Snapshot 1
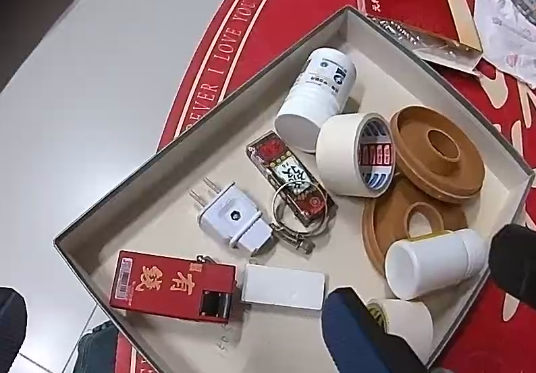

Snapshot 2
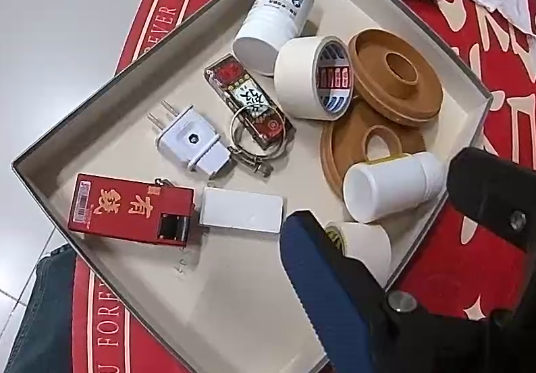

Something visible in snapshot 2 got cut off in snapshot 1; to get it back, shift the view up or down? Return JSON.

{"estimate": "down"}

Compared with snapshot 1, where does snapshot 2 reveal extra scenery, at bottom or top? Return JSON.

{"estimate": "bottom"}

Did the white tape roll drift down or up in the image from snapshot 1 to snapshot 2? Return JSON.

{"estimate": "up"}

